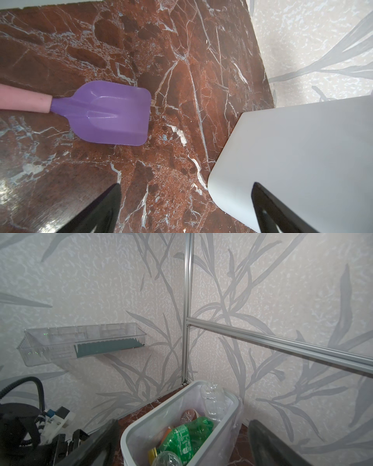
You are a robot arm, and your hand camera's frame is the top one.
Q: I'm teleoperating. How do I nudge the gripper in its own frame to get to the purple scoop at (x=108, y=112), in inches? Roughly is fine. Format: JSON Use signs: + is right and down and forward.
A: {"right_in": -4, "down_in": -1, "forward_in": 4}
